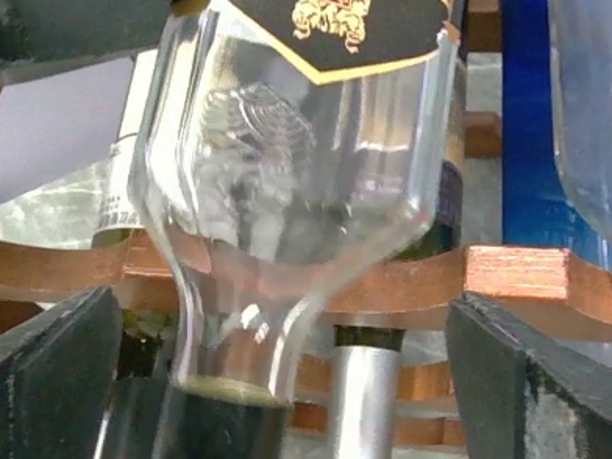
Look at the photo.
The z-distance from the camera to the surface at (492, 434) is 11.4 cm.
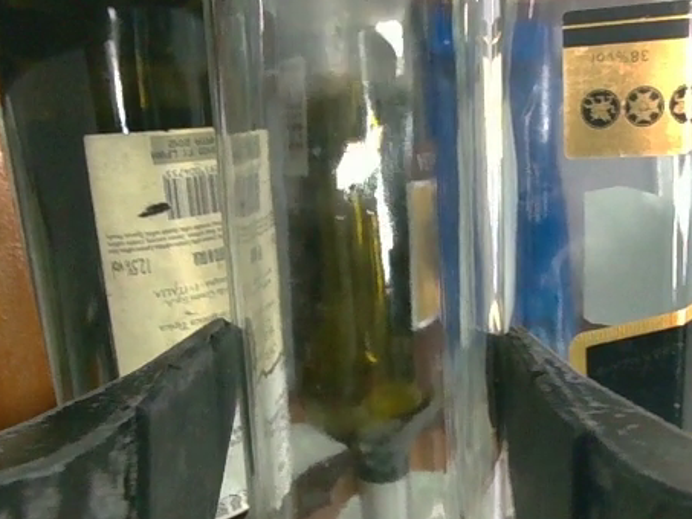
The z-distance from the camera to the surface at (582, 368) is 17.9 cm.
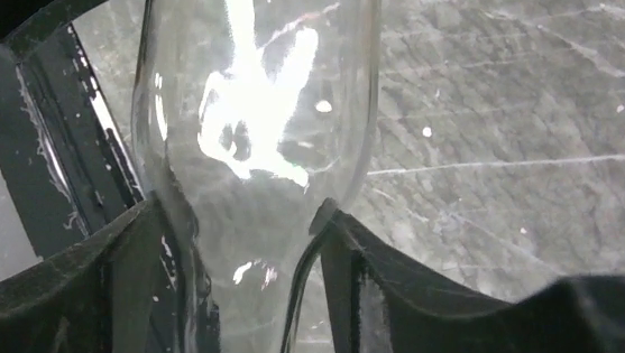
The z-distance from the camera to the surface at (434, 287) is 8.4 cm.
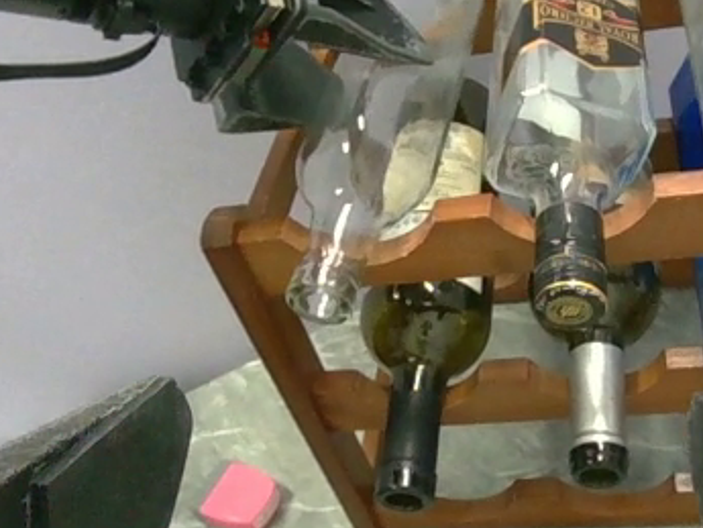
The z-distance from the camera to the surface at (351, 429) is 50.0 cm.
